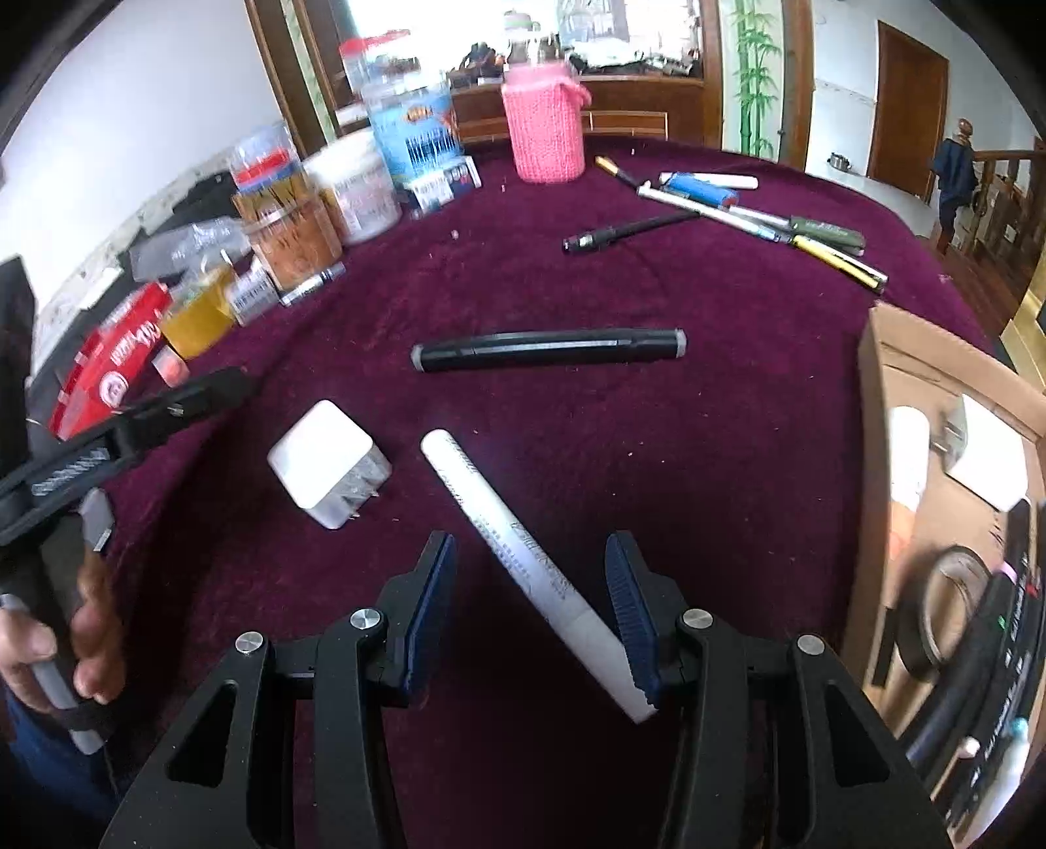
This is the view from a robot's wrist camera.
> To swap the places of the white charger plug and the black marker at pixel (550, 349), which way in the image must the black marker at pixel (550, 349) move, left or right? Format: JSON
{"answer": "left"}
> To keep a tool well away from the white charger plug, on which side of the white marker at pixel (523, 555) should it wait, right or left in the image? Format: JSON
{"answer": "right"}
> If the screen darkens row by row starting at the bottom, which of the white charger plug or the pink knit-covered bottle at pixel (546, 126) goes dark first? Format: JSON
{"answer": "the white charger plug"}
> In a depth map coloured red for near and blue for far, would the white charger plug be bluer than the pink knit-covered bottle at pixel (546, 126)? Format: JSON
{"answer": "no"}
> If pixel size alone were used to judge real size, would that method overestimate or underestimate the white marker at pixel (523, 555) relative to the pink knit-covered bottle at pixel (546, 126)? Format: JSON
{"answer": "overestimate"}
